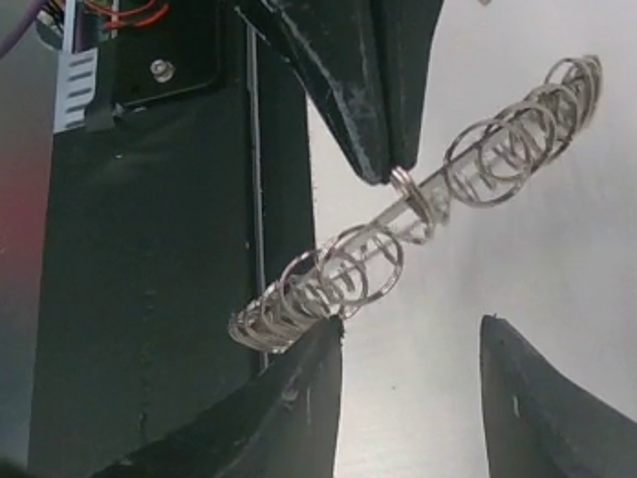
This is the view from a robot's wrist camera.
[INFO] closest to lens, the point at (410, 299) or the point at (326, 392): The point at (326, 392).
[INFO] camera distance the point at (147, 319) minus the point at (416, 469): 7.5cm.
[INFO] the point at (412, 347) depth: 34.3cm.
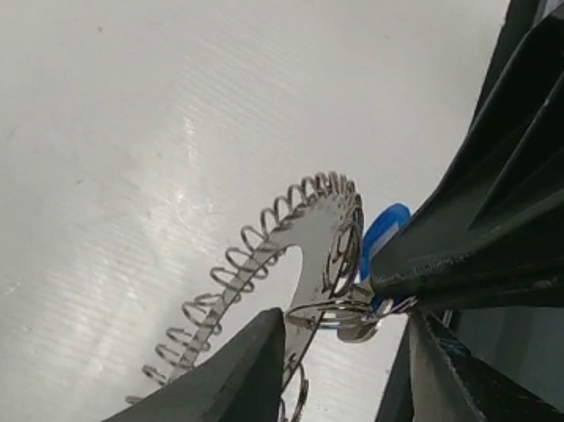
[INFO] closest to lens, the point at (542, 369) or the point at (95, 380): The point at (95, 380).
[INFO] camera distance the point at (5, 177) minus the point at (486, 233): 22.1cm.
[INFO] the point at (5, 249) depth: 34.4cm.
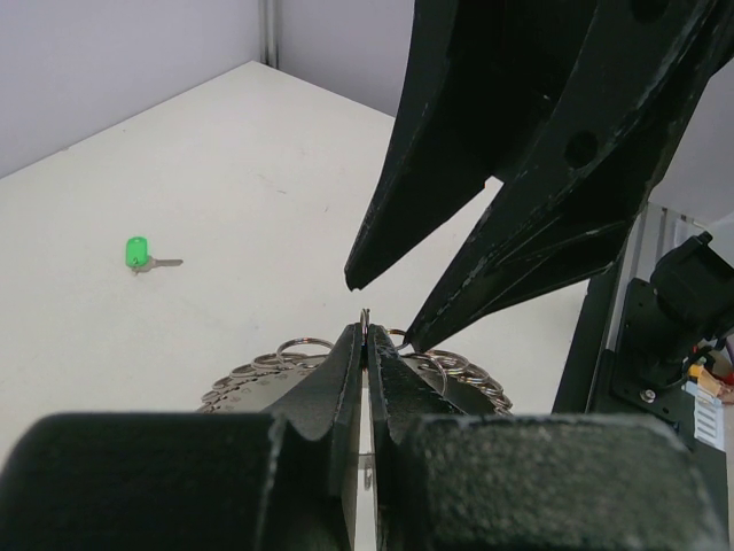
[INFO] closest to lens, the point at (73, 90) or the point at (301, 116): The point at (73, 90).
[INFO] the point at (364, 194) depth: 63.7cm.
